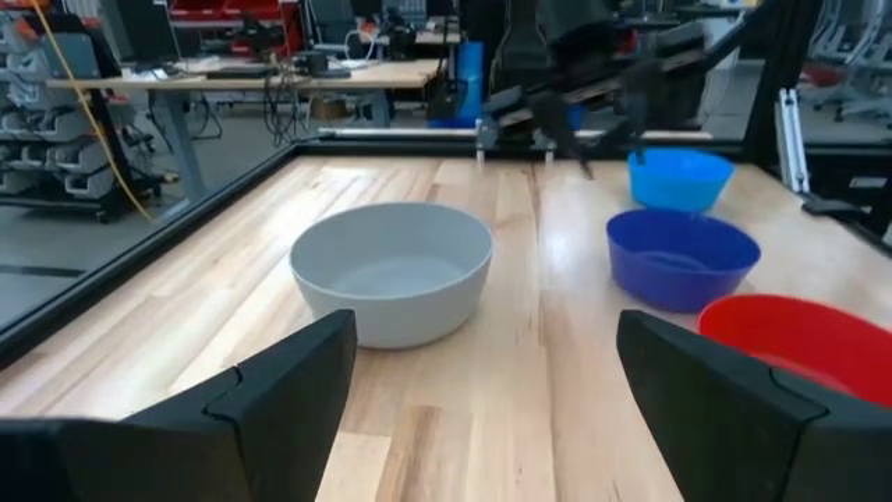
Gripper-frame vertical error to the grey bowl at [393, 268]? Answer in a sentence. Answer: In the tool frame, the vertical correction needed to align with the grey bowl at [393, 268] is 10.3 cm down.
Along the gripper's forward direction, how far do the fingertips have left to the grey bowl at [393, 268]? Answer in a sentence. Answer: Along the tool axis, the grey bowl sits beyond the tool tip by 30.1 cm.
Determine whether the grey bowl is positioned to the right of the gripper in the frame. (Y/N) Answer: N
